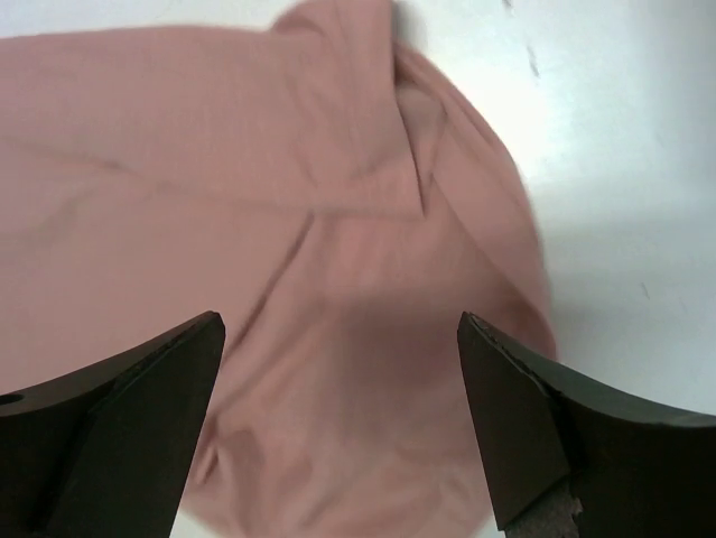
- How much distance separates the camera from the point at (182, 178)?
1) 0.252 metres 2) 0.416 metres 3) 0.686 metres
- 1
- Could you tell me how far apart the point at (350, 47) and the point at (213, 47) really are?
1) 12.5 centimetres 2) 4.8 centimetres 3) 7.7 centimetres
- 3
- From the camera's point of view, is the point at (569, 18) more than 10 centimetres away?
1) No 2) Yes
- 2
